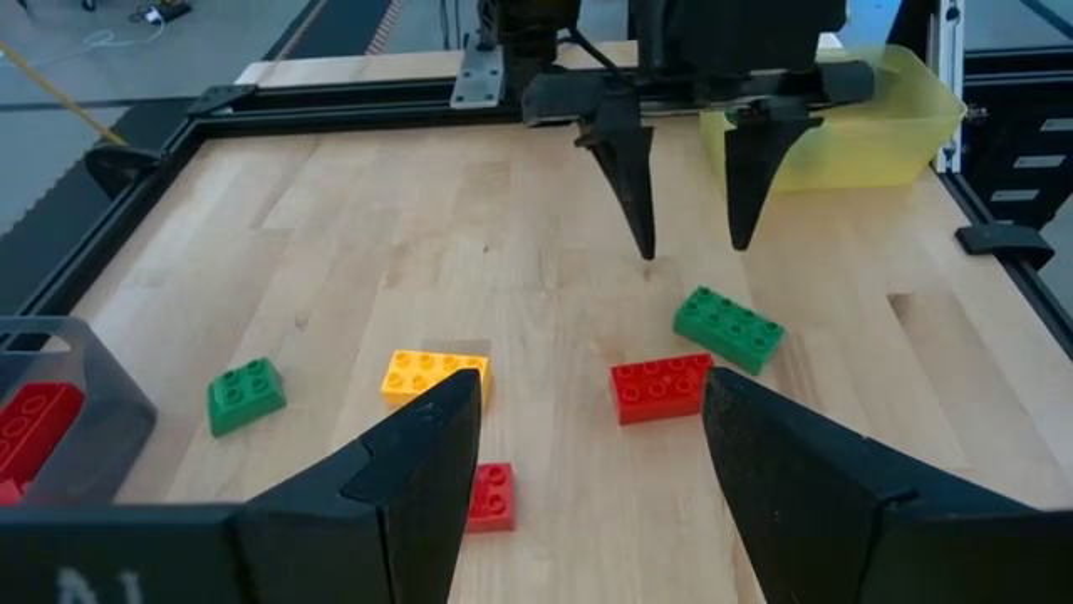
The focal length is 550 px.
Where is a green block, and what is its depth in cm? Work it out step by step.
Position in the image: (716, 324)
Opposite edges: (683, 306), (772, 353)
Apparent span = sqrt((772 - 683)^2 + (353 - 306)^2) = 101 px
Actual span ≈ 6.3 cm
Distance = focal length * actual span / apparent span = 550 * 6.3 / 101 = 34.3 cm
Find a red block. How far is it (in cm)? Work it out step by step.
Position in the image: (658, 386)
Opposite edges: (660, 359), (668, 417)
Apparent span = sqrt((668 - 660)^2 + (417 - 359)^2) = 59 px
Actual span ≈ 3.6 cm
Distance = focal length * actual span / apparent span = 550 * 3.6 / 59 = 33.6 cm
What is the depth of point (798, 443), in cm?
7.3
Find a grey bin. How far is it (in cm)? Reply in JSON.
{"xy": [79, 477], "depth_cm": 29.9}
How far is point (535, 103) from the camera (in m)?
0.26
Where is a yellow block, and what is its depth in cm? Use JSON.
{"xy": [419, 369], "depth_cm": 34.7}
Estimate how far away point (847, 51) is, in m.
0.50
